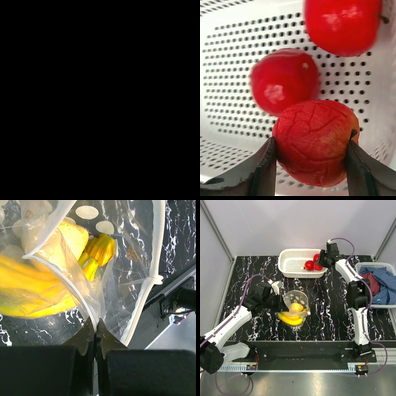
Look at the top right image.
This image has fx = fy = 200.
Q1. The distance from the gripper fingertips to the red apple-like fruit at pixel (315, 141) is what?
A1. 2.5 centimetres

